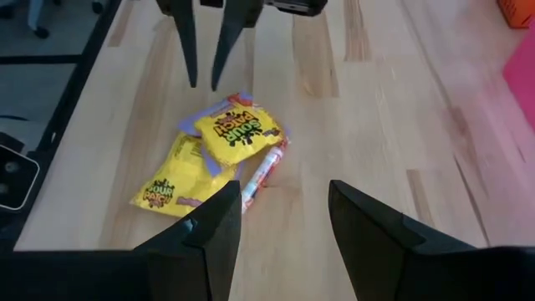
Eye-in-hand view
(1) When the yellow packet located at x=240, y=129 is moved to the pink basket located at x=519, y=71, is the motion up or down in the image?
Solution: up
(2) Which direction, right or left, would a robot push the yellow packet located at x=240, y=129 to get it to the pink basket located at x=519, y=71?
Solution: right
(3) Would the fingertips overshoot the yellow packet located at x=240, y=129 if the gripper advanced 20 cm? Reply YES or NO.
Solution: YES
